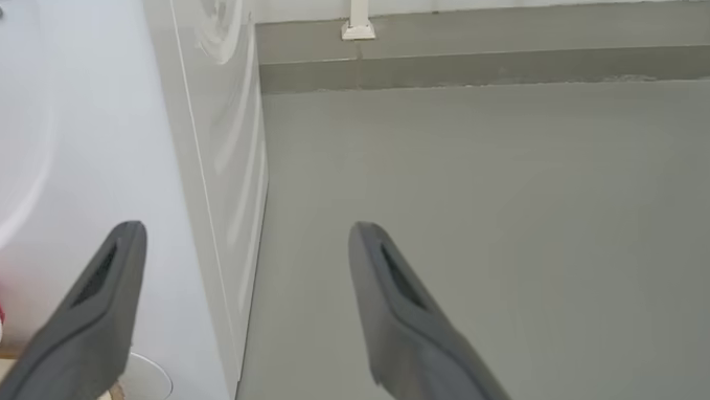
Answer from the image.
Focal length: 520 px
**How far is the spot at (408, 60) from where the picture was taken? (in centimeters) No need to be exact. Just the number.**
117

**Relative to the spot at (298, 363), how far back does the spot at (575, 114) sit? (in centimeters) No need to be exact. Just the number.**
49

**how far the spot at (694, 380) from the spot at (177, 294)
(in centimeters) No need to be exact. Just the number.**
57

